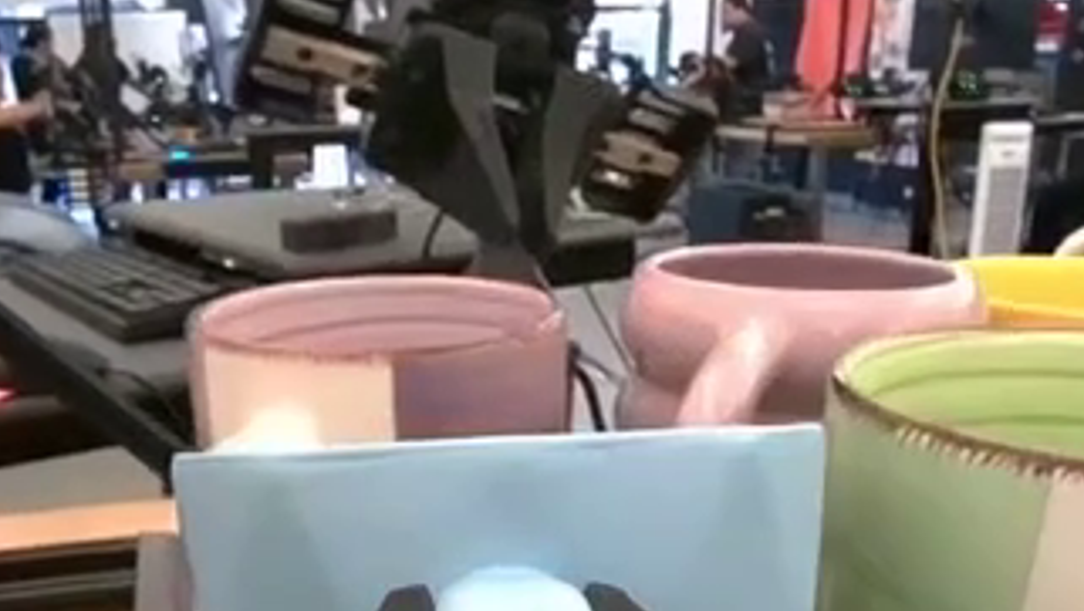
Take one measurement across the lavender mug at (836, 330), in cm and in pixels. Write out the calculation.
Physical size: about 7.9 cm
Edges: (626, 339), (977, 325)
Size in pixels = sqrt((977 - 626)^2 + (339 - 325)^2) = 351 px
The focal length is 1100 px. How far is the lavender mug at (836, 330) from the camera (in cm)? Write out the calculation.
Depth = focal length * physical size / size in pixels = 1100 * 7.9 / 351 = 24.8 cm
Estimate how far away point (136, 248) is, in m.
1.332
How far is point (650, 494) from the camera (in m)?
0.119
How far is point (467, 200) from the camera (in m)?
0.376
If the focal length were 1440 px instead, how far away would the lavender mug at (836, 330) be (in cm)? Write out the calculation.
Depth = focal length * physical size / size in pixels = 1440 * 7.9 / 351 = 32.4 cm
